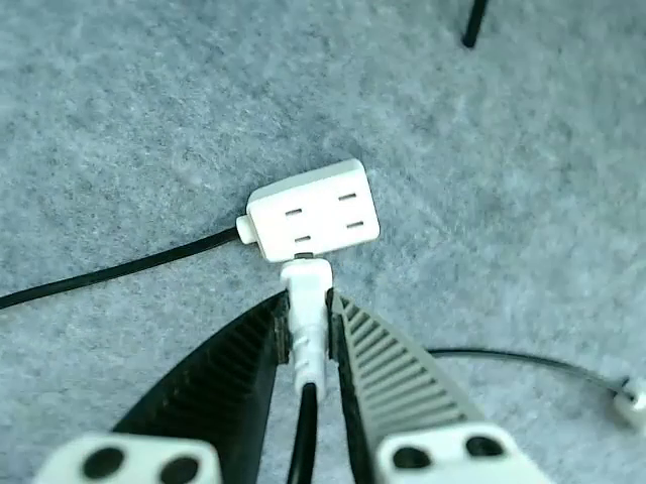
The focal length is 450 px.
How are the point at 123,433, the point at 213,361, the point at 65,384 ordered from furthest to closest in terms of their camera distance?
1. the point at 65,384
2. the point at 213,361
3. the point at 123,433

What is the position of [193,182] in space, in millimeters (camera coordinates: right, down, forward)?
(-54, -25, 189)

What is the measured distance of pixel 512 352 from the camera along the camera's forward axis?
0.779ft

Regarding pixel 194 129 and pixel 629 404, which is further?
pixel 629 404

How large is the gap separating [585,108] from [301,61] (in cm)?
11.9

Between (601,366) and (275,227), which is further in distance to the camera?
(601,366)

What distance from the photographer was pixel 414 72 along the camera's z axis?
0.179 m

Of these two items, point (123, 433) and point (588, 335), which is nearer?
point (123, 433)

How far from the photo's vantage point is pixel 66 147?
180 millimetres

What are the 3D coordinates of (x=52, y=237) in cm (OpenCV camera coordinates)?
(-11.4, -0.2, 19.4)

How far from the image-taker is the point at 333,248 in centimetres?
18.6

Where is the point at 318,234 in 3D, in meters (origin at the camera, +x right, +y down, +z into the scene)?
(-0.002, -0.003, 0.182)

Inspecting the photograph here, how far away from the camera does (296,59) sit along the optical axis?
0.173 m

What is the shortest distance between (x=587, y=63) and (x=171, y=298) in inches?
8.00

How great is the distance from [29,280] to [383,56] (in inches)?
7.00

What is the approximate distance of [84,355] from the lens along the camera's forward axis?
0.219 metres

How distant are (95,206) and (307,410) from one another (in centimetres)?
13.5

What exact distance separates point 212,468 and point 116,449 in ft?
0.051

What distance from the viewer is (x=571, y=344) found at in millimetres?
239

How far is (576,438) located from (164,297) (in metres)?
0.246

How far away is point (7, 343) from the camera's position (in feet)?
0.700

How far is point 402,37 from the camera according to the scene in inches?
6.82

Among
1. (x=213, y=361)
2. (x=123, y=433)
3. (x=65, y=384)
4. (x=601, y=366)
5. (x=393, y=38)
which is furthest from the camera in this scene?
(x=601, y=366)
